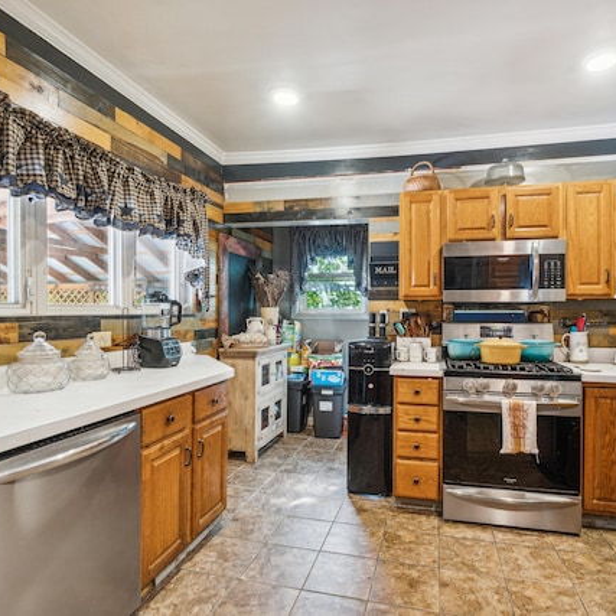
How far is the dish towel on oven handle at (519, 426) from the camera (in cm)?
231.2
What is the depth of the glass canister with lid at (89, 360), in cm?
189.4
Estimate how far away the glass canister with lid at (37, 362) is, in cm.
162.3
